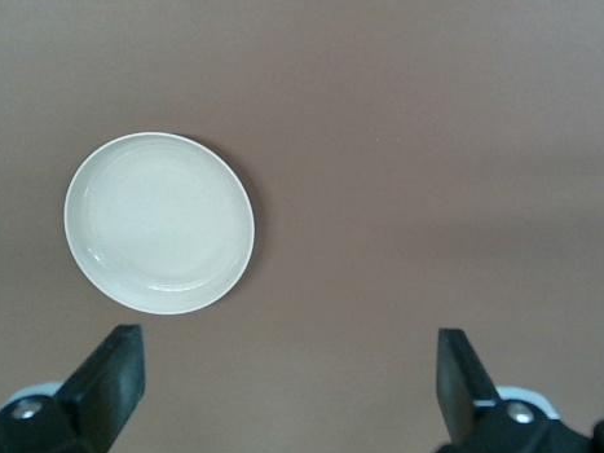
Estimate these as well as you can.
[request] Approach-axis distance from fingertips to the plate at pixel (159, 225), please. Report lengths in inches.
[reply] Roughly 14.6 inches ahead of the tips.
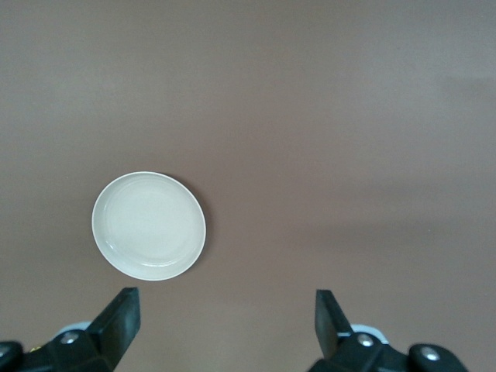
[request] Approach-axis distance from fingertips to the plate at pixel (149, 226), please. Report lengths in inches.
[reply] Roughly 14.6 inches ahead of the tips.
